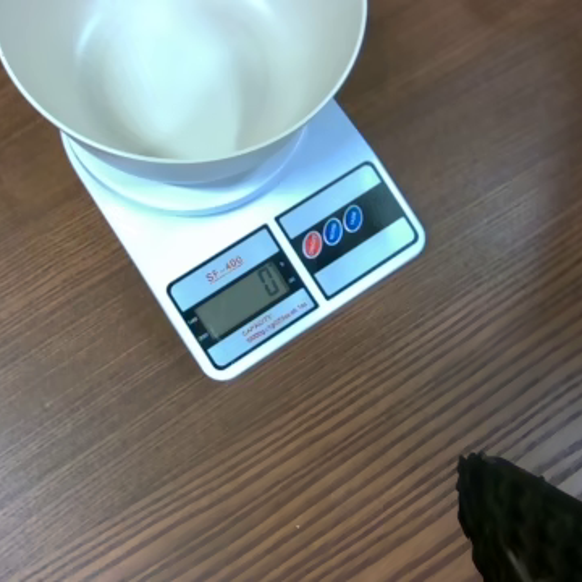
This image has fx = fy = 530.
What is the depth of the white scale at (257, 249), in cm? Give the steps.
Actual size ≈ 15.0 cm
Opposite edges: (137, 266), (355, 129)
Apparent size = √((355 − 137)² + (266 − 129)²) = 257 px
Depth = focal length × actual size ÷ apparent size = 530 × 15.0 ÷ 257 = 30.9 cm
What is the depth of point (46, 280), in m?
0.31
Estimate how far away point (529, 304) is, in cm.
31.9
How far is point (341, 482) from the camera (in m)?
0.29
